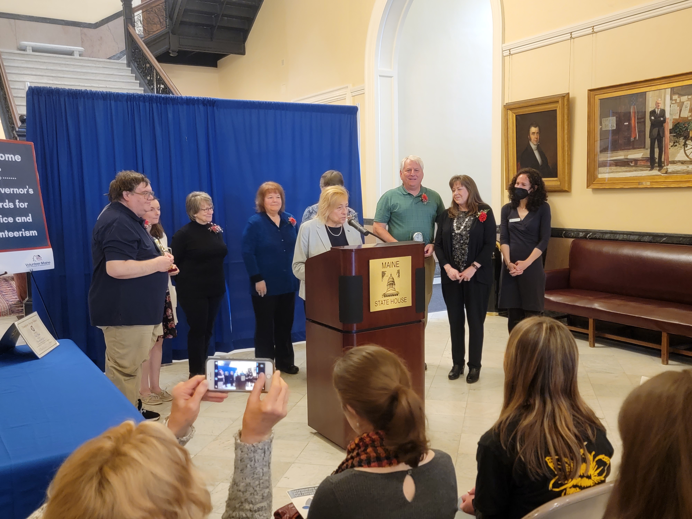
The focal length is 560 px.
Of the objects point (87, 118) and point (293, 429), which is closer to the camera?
point (293, 429)

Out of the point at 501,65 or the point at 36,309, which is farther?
the point at 501,65

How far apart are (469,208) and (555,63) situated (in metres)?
2.59

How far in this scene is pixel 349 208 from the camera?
4395 mm

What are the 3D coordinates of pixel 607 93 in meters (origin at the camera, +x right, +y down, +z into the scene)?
(2.48, -1.57, 5.33)

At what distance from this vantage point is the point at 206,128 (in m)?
4.93

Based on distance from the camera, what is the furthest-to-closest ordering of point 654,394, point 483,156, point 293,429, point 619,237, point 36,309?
1. point 483,156
2. point 619,237
3. point 36,309
4. point 293,429
5. point 654,394

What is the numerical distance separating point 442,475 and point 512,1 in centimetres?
598

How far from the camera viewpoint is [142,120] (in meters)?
4.62

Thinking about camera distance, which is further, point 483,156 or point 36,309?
point 483,156

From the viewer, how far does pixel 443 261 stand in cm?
421

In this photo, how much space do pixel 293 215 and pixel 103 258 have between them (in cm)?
262

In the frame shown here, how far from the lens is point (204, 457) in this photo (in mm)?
3092

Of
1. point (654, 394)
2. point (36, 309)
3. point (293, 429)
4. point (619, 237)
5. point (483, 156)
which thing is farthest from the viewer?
point (483, 156)

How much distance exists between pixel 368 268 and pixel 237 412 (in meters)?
1.53

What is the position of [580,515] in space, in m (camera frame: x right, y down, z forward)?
(0.51, 0.55, 1.22)

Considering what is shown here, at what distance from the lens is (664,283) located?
494 centimetres

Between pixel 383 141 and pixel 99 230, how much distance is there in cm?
546

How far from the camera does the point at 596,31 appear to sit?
17.5 ft

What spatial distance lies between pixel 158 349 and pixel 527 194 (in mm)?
3221

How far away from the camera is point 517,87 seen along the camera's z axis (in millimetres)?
6113

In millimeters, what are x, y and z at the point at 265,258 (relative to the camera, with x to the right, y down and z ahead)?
(-622, -11, 4332)

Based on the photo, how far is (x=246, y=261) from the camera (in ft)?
14.1
